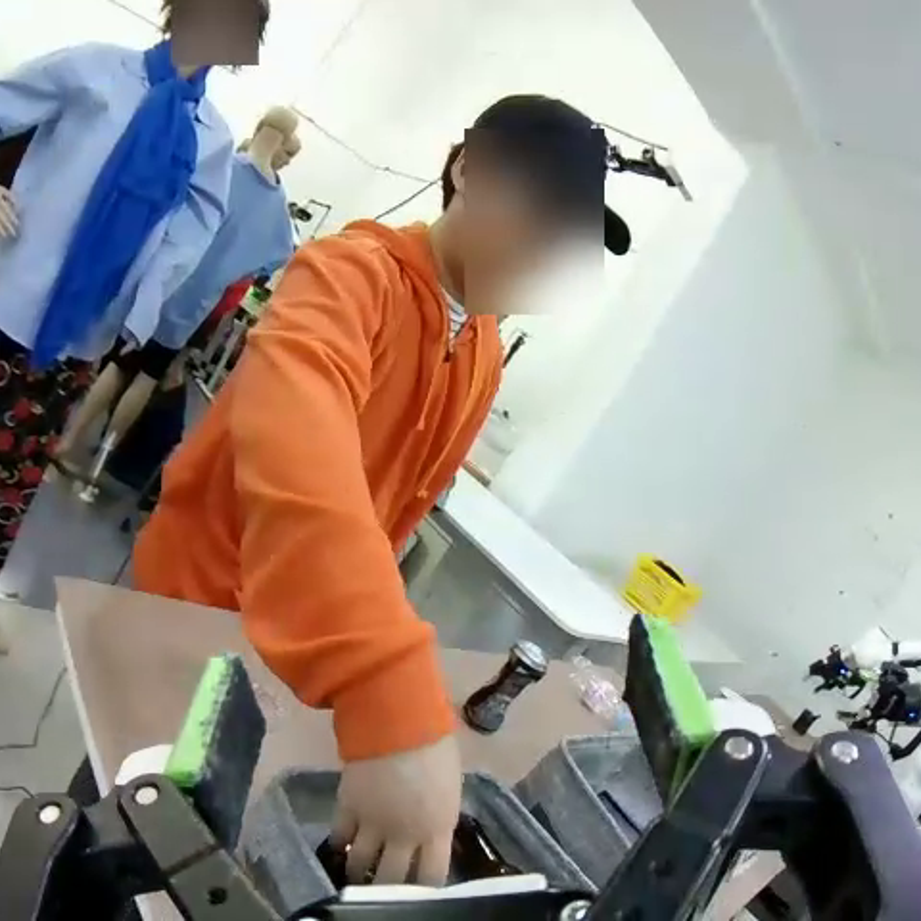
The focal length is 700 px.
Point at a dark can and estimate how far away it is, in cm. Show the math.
Pixel: (486, 710)
Edges: (472, 727), (539, 648)
Span in pixels = sqrt((539 - 472)^2 + (727 - 648)^2) = 104 px
Real span ≈ 13.8 cm
Depth = focal length * real span / span in pixels = 700 * 13.8 / 104 = 92.9 cm
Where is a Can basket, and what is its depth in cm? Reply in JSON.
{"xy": [657, 590], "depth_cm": 252.0}
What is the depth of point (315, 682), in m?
0.454
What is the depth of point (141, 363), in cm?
226.3
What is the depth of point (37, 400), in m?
1.228
